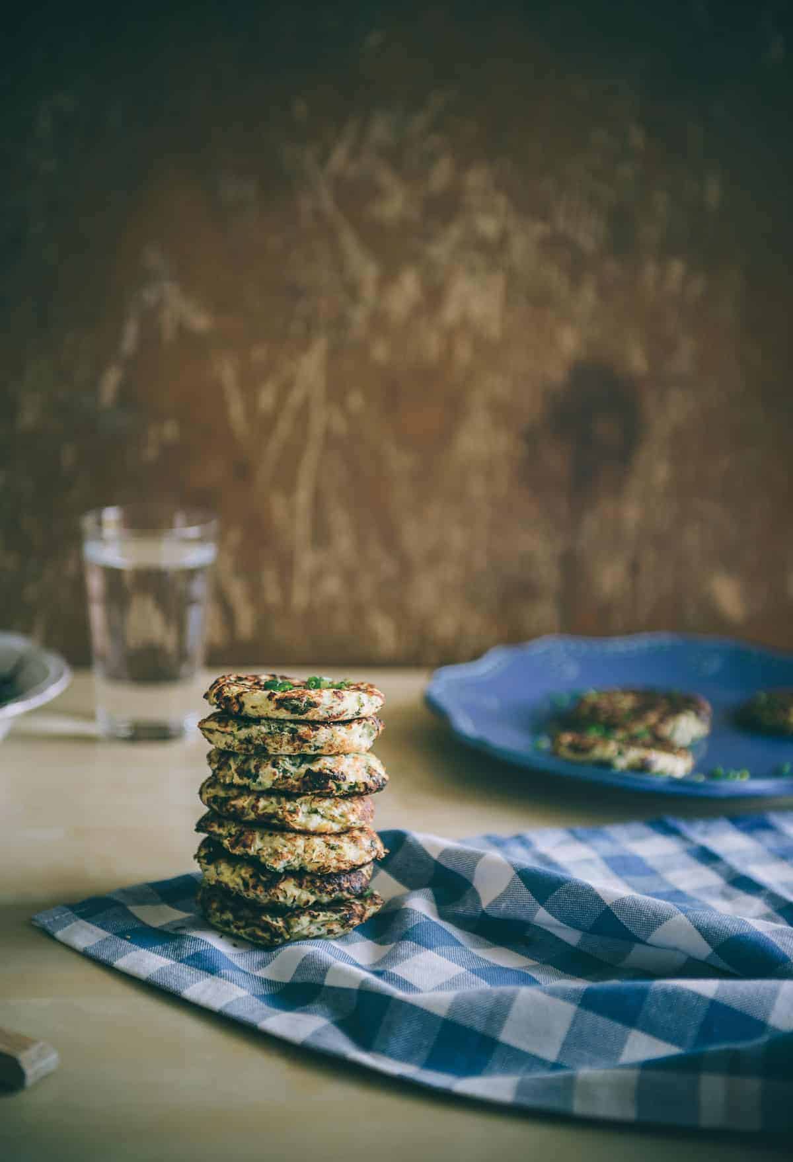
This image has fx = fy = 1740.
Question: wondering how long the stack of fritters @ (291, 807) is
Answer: 102 millimetres

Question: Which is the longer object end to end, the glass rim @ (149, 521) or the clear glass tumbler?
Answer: the clear glass tumbler

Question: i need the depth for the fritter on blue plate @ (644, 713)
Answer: 898 millimetres

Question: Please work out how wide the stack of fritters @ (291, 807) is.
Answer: 66 millimetres

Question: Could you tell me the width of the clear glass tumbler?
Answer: 60 millimetres

